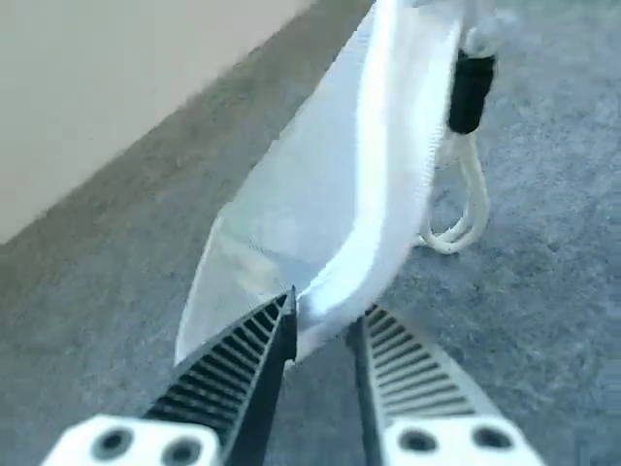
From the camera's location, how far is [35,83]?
398mm

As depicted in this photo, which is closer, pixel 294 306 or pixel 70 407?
pixel 294 306

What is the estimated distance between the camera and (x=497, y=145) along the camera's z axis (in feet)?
0.901

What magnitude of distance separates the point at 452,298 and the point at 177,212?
234 mm

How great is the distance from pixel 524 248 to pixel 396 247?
14.9 cm

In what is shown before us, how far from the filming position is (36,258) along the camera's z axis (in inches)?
16.07

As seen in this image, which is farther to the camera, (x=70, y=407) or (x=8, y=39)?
(x=8, y=39)

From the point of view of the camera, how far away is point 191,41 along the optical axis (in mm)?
457

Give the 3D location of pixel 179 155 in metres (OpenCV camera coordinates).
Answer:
(-0.124, -0.070, 0.411)

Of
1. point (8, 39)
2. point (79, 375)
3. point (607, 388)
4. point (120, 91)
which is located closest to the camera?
point (607, 388)

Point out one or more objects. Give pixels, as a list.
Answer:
- pouch [320,193]

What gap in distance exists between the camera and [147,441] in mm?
73

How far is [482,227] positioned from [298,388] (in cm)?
13.3

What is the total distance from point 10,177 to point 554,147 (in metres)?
0.469

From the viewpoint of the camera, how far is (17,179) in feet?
1.424

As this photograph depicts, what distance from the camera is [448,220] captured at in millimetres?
258

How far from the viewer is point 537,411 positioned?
0.187 m

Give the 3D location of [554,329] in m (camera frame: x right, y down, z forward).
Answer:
(0.112, 0.046, 0.203)
